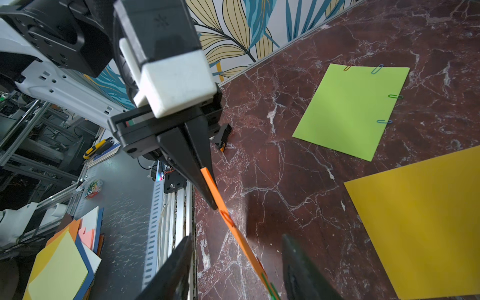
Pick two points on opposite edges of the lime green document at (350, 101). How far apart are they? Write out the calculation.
Physical size ≈ 15.5 cm
Edge pixels: (318, 87), (388, 119)
Size in pixels = √((388 - 318)² + (119 - 87)²) = 77 px
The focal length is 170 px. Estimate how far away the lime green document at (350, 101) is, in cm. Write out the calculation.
Depth = focal length · physical size / size in pixels = 170 · 15.5 / 77 = 34.2 cm
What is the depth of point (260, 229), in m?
0.321
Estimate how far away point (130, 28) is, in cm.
7.0
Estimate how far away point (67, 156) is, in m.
2.012
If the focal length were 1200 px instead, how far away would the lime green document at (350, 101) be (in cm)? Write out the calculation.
Depth = focal length · physical size / size in pixels = 1200 · 15.5 / 77 = 241.6 cm
